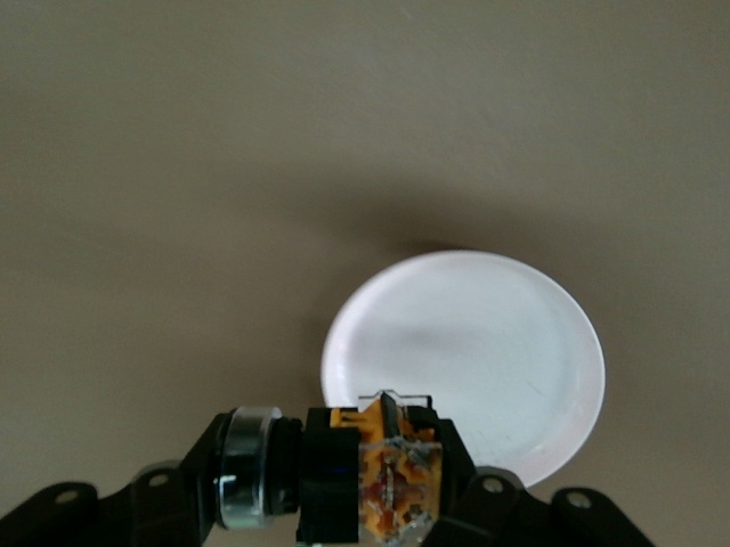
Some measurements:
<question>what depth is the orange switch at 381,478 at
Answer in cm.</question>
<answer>Its depth is about 12.4 centimeters.</answer>
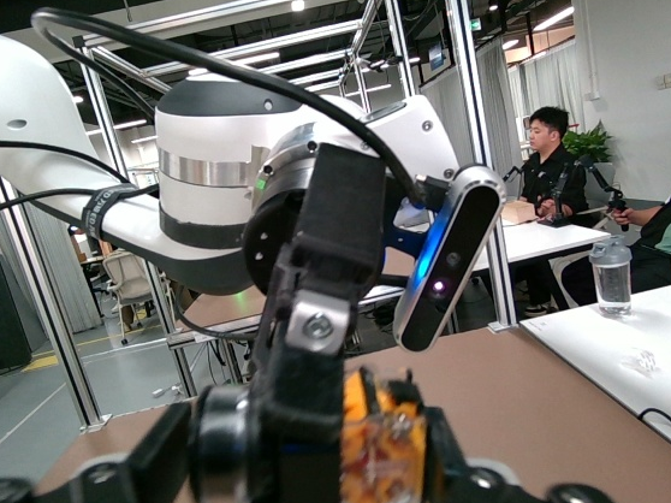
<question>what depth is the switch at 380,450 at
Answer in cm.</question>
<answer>Its depth is about 13.3 centimeters.</answer>
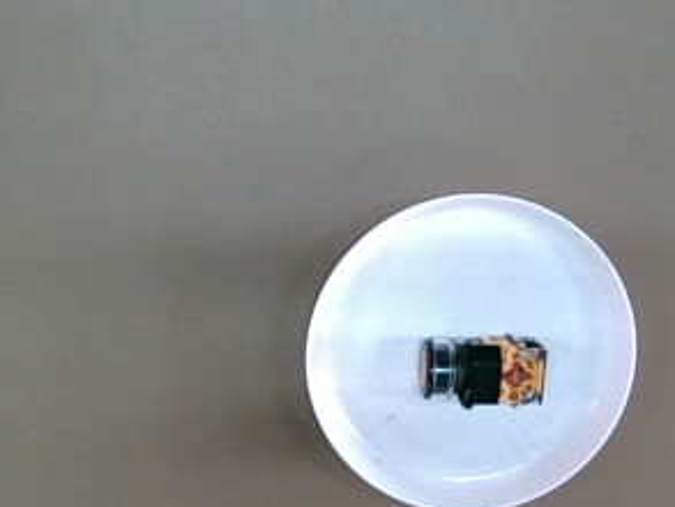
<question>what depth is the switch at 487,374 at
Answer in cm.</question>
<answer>Its depth is about 48.2 centimeters.</answer>
